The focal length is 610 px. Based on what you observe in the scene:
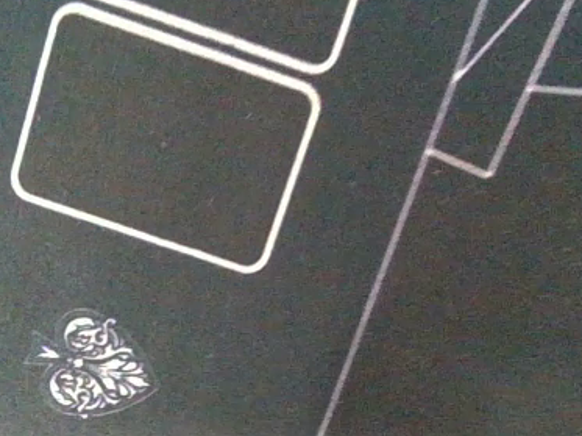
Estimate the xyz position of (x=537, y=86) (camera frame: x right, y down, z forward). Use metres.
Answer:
(0.041, -0.022, 0.105)

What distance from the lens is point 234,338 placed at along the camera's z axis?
4.21 inches

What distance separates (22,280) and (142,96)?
0.125 feet

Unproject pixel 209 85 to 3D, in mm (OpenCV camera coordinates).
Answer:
(-13, -22, 103)

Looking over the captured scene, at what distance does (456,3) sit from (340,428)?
7.6 centimetres

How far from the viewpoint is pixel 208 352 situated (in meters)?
0.11

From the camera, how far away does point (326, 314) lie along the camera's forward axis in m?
0.11

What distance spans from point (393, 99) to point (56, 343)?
2.84 inches

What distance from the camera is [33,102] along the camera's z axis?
0.10 metres

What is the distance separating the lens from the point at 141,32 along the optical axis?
0.10 meters

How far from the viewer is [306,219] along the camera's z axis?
0.346ft

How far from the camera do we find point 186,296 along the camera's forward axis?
0.11 m

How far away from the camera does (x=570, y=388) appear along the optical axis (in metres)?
0.11
